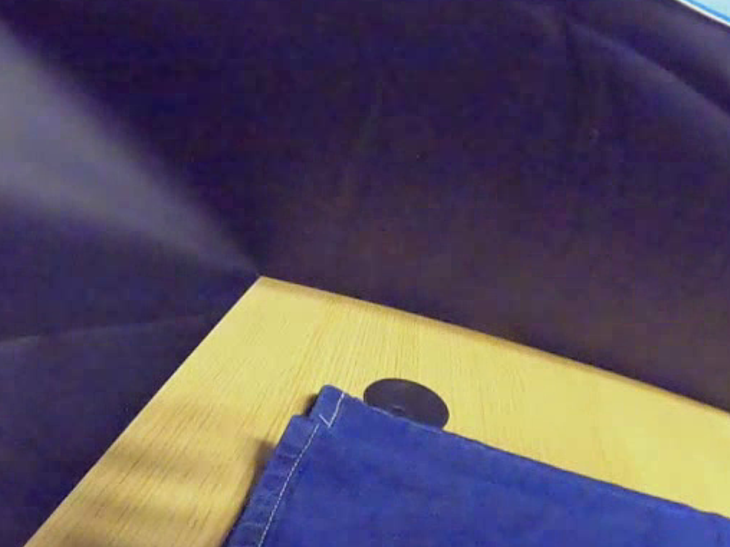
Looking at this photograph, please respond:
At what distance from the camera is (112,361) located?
31.6 centimetres

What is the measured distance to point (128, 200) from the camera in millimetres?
309

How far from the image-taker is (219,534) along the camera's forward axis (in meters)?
0.158

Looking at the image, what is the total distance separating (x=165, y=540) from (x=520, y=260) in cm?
30.3

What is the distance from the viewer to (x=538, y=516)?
202mm

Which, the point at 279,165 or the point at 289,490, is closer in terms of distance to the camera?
the point at 289,490

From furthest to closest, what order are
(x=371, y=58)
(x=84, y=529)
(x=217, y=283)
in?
(x=217, y=283) → (x=371, y=58) → (x=84, y=529)

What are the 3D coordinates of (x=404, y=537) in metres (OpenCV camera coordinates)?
(0.025, 0.131, 0.175)

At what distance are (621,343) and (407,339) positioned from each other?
19.6 cm

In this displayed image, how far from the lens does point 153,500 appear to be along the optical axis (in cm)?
16.5

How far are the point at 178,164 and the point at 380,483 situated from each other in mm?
278

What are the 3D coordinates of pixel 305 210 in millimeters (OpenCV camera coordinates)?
(-42, -54, 340)

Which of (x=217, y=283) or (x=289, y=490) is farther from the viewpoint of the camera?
(x=217, y=283)

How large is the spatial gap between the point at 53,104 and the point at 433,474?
0.357 m

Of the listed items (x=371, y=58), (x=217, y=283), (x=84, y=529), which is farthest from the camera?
(x=217, y=283)

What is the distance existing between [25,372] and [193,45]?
29.9 centimetres

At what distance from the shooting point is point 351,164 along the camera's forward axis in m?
0.303

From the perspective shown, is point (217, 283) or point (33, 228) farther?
point (217, 283)

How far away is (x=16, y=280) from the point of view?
0.271 metres

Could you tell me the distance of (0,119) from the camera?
0.230 m

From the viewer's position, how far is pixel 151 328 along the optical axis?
35.7 cm

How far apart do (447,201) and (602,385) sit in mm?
230

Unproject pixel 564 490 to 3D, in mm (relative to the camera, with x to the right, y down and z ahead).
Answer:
(125, 130, 223)
